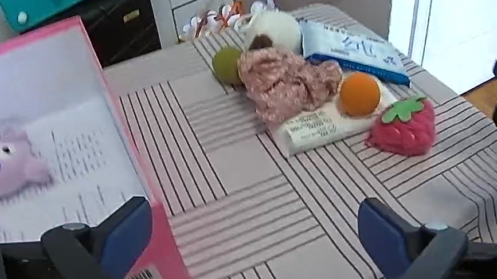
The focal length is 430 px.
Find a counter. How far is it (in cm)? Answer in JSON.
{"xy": [249, 165], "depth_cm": 39.9}
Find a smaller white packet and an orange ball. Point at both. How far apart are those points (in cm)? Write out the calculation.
Smaller white packet: pixel (314, 133), depth ≈ 39.9 cm
Orange ball: pixel (359, 94), depth ≈ 39.8 cm
Difference across the image ≈ 5.6 cm
Depth difference = 39.9 − 39.8 = 0.1 cm
Distance = √(difference across the image² + depth difference²) = √(5.6² + 0.1²) = 5.6 cm
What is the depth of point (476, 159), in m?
0.374
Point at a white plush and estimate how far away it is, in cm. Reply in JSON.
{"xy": [274, 30], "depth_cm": 46.6}
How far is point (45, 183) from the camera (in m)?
0.386
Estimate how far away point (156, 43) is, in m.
1.164
